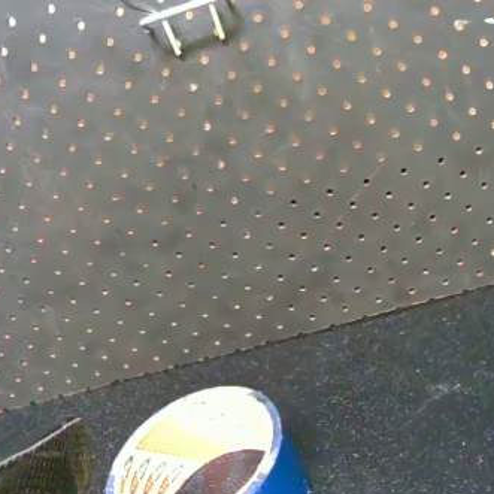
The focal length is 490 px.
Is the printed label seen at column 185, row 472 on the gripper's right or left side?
Left
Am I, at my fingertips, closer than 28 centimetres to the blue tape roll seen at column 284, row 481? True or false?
True
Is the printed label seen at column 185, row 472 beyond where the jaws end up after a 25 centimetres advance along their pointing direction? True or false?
False
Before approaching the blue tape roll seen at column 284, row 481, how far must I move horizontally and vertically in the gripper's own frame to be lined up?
Left: 1.6 centimetres, down: 12.2 centimetres
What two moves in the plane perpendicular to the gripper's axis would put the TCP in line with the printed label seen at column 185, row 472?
Left: 7.8 centimetres, down: 16.6 centimetres
